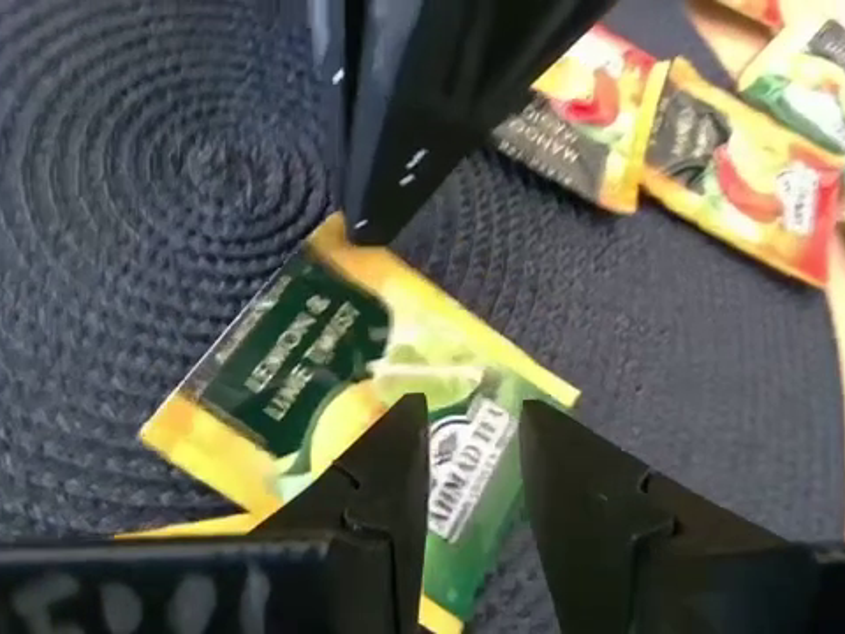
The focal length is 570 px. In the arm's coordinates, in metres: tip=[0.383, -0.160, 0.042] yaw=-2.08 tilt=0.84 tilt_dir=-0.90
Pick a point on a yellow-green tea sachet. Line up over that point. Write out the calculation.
Yellow-green tea sachet: at (337, 370)
Going straight down, the gripper lands at: (422, 449)
Offset right in the picture ≈ -0.023 m
Offset up in the picture ≈ 0.016 m
Picture right, in the arm's axes = (cos(yaw), sin(yaw)) = (cos(-2.08), sin(-2.08)) = (-0.487, -0.873)
Picture up, in the arm's axes = (-sin(yaw), cos(yaw)) = (0.873, -0.487)
Move = offset right × picture right + offset up × picture up = -0.023 × (-0.487, -0.873) + 0.016 × (0.873, -0.487) = (0.025, 0.012) m
New position = tip + move = (0.383, -0.160) + (0.025, 0.012) = (0.408, -0.148) m
Length of the move = √(0.025² + 0.012²) = 0.028 m
Lined up to begin with (within 0.02 m)? 0.028 ≥ 0.02, so no
